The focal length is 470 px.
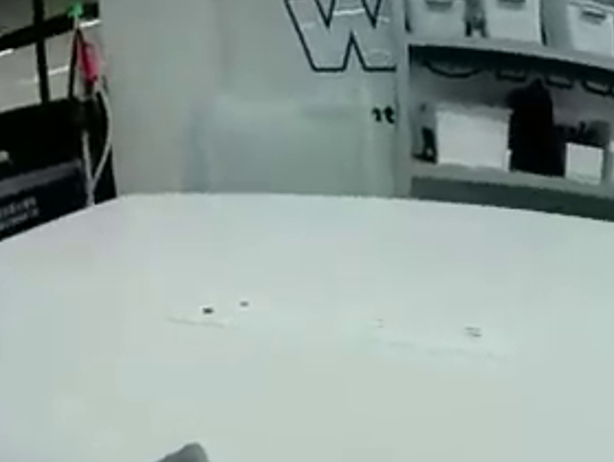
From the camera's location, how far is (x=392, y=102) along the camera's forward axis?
2454mm

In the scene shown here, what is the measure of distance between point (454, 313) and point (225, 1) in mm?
2454

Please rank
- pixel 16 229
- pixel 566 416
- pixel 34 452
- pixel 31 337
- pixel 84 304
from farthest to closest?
1. pixel 16 229
2. pixel 84 304
3. pixel 31 337
4. pixel 566 416
5. pixel 34 452

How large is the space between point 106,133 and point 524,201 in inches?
90.87

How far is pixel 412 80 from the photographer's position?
2.317 metres

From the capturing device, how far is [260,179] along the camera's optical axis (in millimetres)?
1070

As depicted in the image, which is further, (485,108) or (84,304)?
(485,108)

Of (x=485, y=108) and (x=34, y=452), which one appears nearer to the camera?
(x=34, y=452)

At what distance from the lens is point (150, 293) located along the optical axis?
0.430 metres

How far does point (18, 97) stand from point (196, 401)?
3.971m

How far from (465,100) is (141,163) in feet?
6.012

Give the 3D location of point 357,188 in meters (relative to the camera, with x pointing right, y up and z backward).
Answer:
(0.114, 0.096, -1.033)

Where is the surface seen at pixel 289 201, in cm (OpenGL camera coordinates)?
(-3.1, 5.5, -86.4)

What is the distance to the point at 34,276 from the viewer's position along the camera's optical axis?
18.96 inches

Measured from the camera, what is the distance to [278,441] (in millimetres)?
229

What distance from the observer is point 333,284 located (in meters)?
0.458

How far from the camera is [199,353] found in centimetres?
32.0
